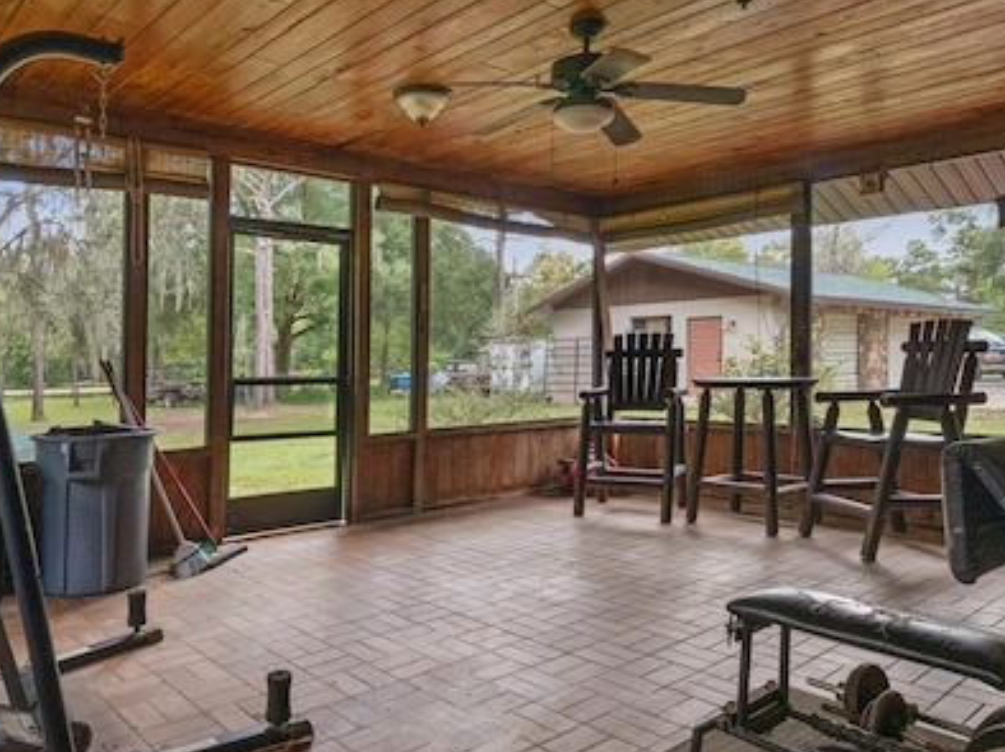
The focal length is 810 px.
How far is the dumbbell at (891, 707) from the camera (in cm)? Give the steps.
Endpoints: (860, 663), (963, 737)
True size ≈ 33.1 cm
Apparent size = √((963 - 860)² + (737 - 663)²) = 127 px
Depth = focal length × true size / apparent size = 810 × 33.1 / 127 = 211.1 cm
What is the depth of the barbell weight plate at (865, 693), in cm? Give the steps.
Endpoints: (884, 669), (844, 714)
True size ≈ 16.7 cm
Apparent size = √((884 - 844)² + (714 - 669)²) = 60 px
Depth = focal length × true size / apparent size = 810 × 16.7 / 60 = 225.4 cm
